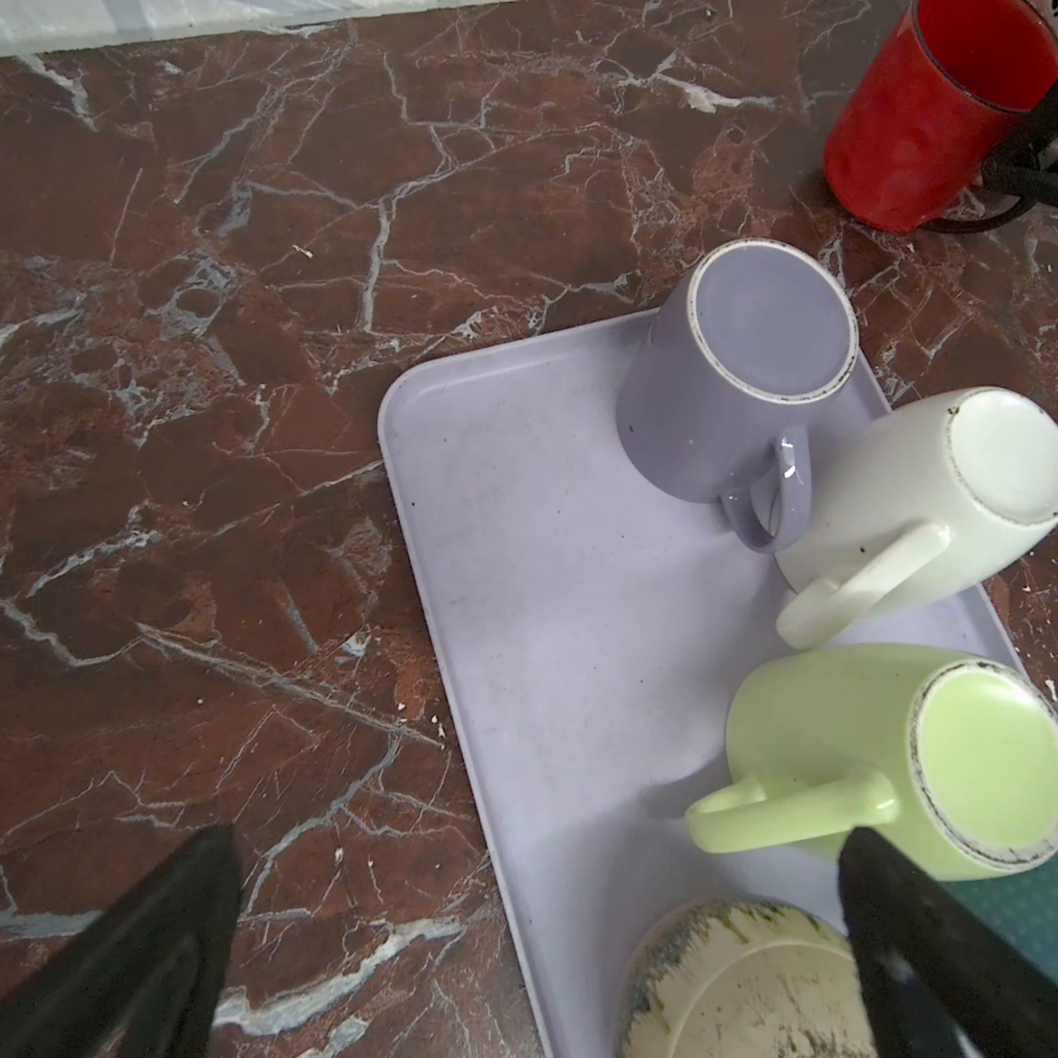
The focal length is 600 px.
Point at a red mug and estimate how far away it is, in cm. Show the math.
Pixel: (927, 120)
Opposite edges: (876, 57), (992, 149)
Size in pixels = √((992 − 876)² + (149 − 57)²) = 148 px
True size ≈ 7.9 cm
Distance from the camera = focal length × true size / size in pixels = 600 × 7.9 / 148 = 32.0 cm
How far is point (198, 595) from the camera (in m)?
0.26
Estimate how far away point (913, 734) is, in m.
0.18
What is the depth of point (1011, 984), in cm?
6.3
